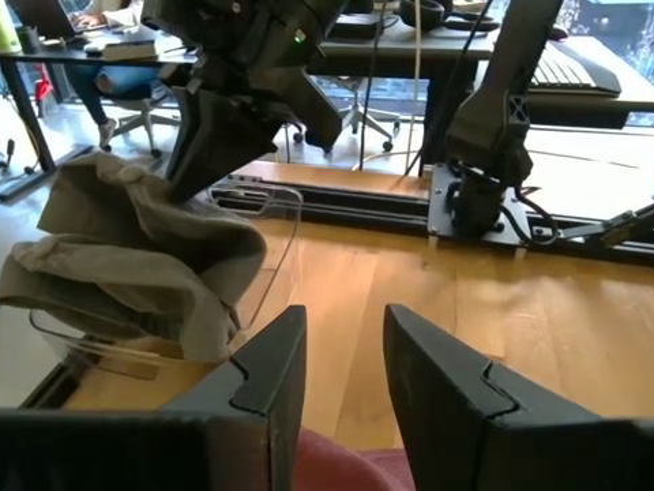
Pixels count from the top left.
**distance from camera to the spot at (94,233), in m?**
0.328 metres

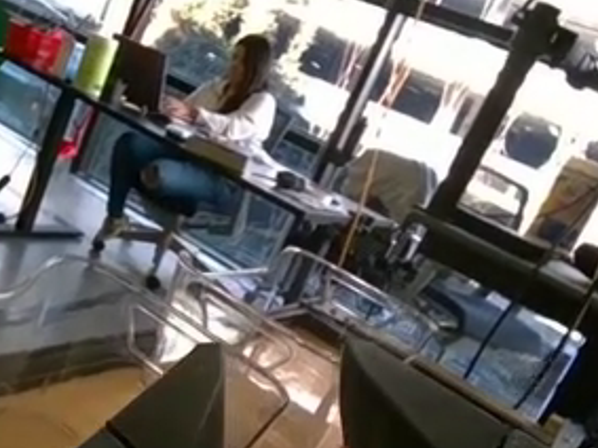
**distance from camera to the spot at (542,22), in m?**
1.232 metres

